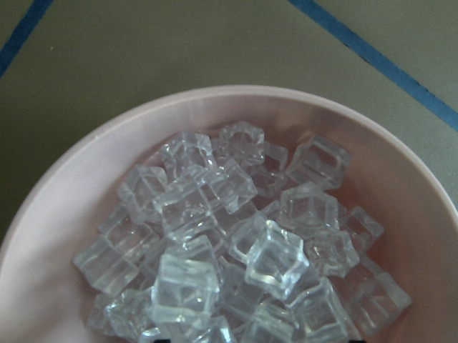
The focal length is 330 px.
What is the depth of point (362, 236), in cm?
18.2
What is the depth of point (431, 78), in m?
0.229
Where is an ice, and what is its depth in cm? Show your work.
Position in the image: (320, 161)
Opposite edges: (294, 153), (343, 174)
Apparent size = sqrt((343 - 294)^2 + (174 - 153)^2) = 53 px
True size ≈ 2.7 cm
Depth = focal length * true size / apparent size = 330 * 2.7 / 53 = 16.8 cm
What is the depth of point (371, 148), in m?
0.143
